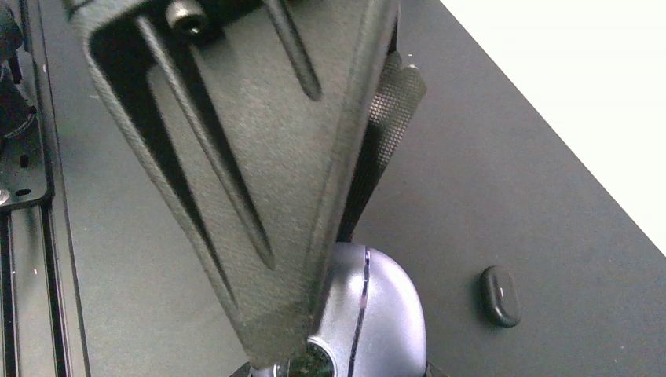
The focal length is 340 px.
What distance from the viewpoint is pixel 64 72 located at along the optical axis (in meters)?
0.390

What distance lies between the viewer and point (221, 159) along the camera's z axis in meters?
0.076

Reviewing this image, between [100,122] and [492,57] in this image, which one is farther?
[492,57]

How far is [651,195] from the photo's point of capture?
51.0 centimetres

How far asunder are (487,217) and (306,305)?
0.423 metres

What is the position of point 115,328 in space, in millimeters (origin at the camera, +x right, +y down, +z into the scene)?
(-175, 114, 277)

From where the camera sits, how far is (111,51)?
68 millimetres

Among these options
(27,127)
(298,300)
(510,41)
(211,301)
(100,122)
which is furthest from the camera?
(510,41)

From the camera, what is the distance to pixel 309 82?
0.239 feet

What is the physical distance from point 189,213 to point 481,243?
0.412m

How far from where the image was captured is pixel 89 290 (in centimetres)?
28.6

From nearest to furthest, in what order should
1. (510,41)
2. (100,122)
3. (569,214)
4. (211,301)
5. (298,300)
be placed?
1. (298,300)
2. (211,301)
3. (100,122)
4. (569,214)
5. (510,41)

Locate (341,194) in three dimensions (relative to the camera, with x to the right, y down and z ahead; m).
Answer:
(0.003, 0.001, 0.078)

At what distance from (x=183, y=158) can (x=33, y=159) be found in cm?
34.6

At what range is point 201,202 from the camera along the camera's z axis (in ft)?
0.262

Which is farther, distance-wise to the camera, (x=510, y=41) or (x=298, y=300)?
(x=510, y=41)

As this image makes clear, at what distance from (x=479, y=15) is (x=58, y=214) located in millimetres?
768

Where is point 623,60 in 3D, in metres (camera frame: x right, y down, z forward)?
(0.439, -0.192, 0.501)

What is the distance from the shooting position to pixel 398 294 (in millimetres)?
90

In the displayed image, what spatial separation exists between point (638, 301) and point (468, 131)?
31.5cm

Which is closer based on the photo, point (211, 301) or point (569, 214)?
point (211, 301)

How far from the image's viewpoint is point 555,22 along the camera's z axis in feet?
1.861

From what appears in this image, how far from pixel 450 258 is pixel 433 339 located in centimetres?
9.8
